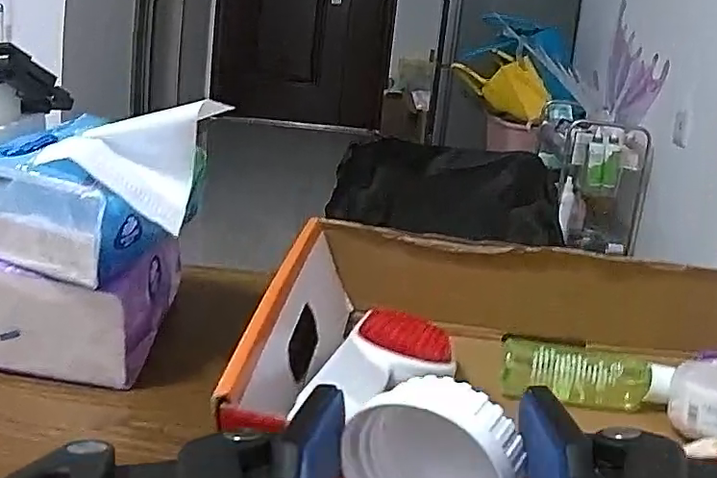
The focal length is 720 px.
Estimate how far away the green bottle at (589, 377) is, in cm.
43.2
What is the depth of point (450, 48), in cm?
299.4
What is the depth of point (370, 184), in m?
1.527
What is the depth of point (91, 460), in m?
0.088
